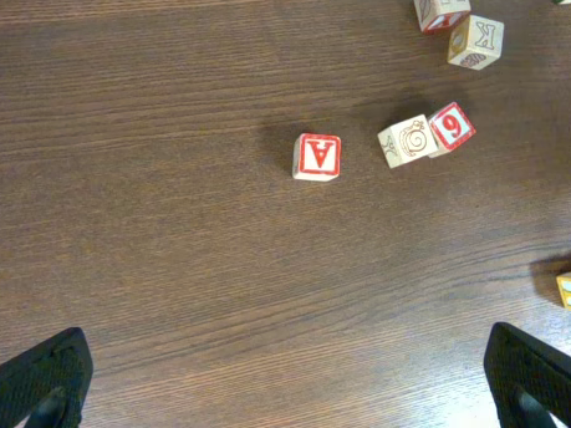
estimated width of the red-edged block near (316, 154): 3.3 cm
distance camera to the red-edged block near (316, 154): 29.4 cm
